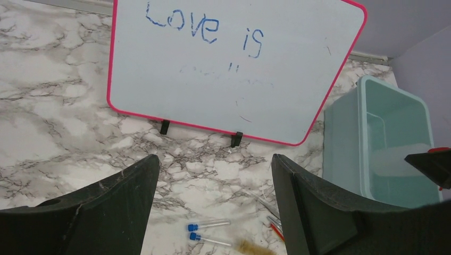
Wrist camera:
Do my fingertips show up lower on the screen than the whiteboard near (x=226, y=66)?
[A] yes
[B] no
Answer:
[A]
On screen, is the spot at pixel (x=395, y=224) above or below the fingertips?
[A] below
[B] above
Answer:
[A]
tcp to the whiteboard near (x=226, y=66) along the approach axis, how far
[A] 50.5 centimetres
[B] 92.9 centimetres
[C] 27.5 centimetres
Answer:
[C]
